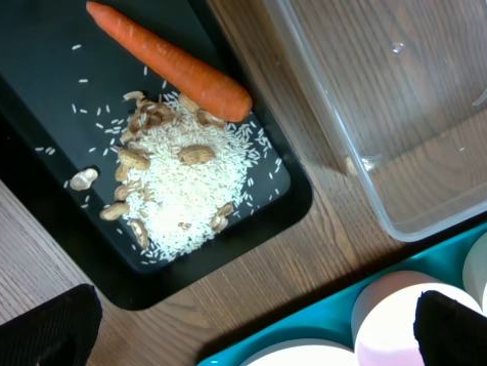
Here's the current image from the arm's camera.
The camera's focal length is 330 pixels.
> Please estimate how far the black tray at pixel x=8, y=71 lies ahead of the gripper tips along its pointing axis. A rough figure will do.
Ignoring sideways offset, the black tray at pixel x=8, y=71 is ahead of the fingertips along the tool axis by 19 centimeters.
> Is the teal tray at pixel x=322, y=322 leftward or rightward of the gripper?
To line up with the teal tray at pixel x=322, y=322, the gripper must shift right.
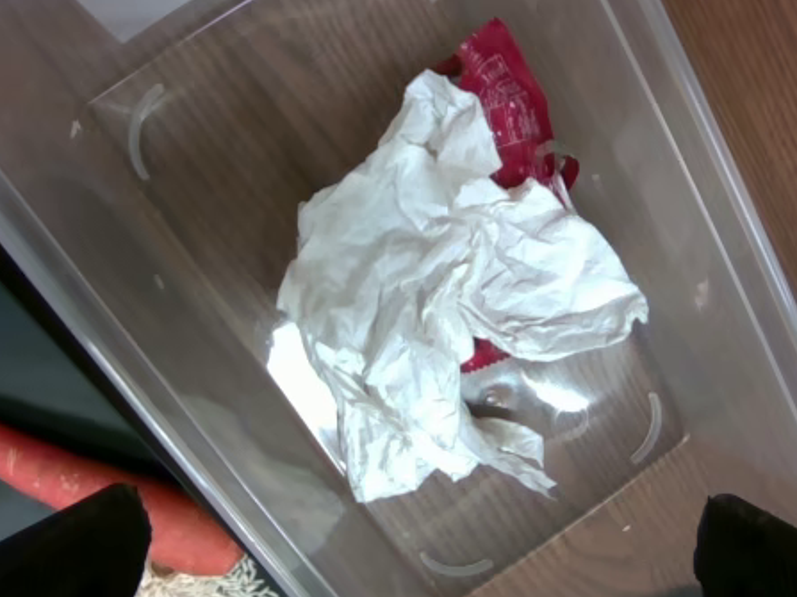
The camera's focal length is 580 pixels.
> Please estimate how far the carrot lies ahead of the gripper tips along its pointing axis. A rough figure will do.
Ignoring sideways offset, the carrot is ahead of the fingertips along the tool axis by 11 centimeters.
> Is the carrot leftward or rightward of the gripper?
To line up with the carrot, the gripper must shift left.
